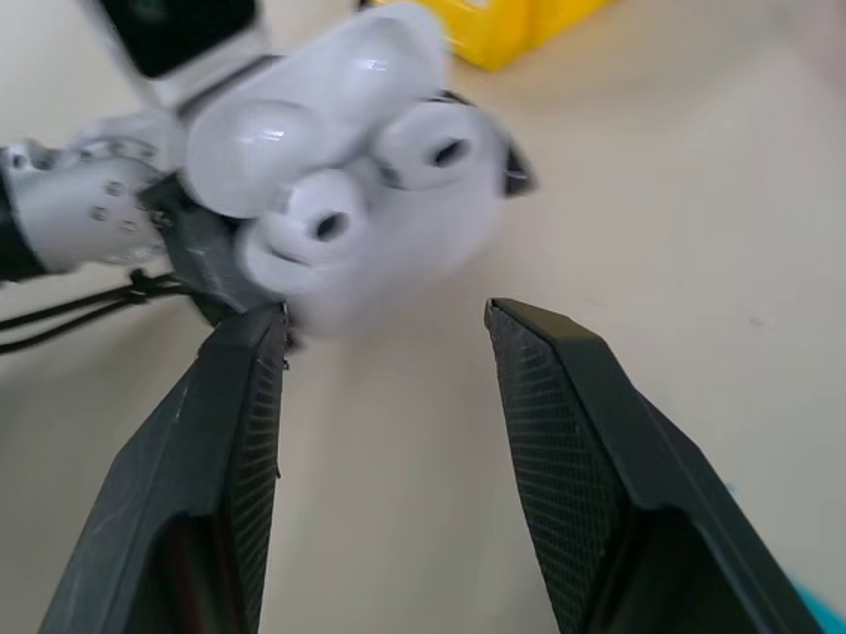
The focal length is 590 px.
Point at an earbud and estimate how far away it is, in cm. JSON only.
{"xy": [316, 222], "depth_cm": 12.6}
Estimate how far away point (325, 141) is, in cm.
12.5
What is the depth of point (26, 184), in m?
0.226
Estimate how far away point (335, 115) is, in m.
0.124
